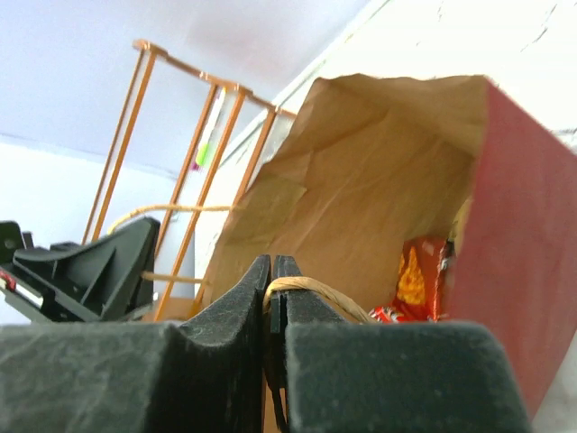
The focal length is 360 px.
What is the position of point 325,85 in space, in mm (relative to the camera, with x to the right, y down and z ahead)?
(22, -84, 223)

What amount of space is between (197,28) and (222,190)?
39.2 centimetres

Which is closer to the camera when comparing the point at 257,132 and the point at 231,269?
the point at 231,269

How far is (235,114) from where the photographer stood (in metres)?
0.57

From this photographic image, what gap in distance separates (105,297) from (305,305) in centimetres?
23.4

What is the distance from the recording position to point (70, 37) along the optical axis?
0.61m

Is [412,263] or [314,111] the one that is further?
[412,263]

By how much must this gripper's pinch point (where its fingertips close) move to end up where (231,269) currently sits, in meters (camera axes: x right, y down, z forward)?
(-0.043, 0.024, 0.148)

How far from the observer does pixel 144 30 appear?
614 mm

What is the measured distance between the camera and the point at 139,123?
2.678 ft

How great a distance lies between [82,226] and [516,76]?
2.889ft

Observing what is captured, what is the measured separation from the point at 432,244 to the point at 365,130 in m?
0.12

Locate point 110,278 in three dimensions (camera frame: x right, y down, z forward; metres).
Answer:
(-0.138, 0.046, 0.270)

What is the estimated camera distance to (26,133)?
2.645ft

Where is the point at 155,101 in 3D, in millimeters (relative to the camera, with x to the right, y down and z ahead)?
(-292, -253, 764)

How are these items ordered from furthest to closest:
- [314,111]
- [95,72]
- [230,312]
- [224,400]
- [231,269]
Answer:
[95,72]
[231,269]
[314,111]
[230,312]
[224,400]

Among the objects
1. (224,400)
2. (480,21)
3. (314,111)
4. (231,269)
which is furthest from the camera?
(480,21)

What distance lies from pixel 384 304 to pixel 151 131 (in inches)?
27.90

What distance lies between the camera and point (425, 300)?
309 mm

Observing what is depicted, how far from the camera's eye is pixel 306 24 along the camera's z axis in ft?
2.10

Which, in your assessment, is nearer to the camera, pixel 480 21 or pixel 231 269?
pixel 231 269

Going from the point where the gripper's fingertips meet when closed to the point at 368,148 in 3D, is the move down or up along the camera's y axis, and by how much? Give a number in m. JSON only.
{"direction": "up", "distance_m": 0.073}

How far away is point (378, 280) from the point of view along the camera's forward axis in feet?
1.17

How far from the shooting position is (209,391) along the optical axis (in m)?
0.04

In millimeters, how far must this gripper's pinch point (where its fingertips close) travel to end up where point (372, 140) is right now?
164

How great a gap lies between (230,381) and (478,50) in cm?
50.2

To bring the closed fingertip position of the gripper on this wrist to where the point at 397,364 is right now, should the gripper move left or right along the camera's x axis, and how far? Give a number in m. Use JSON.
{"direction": "right", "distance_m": 0.017}
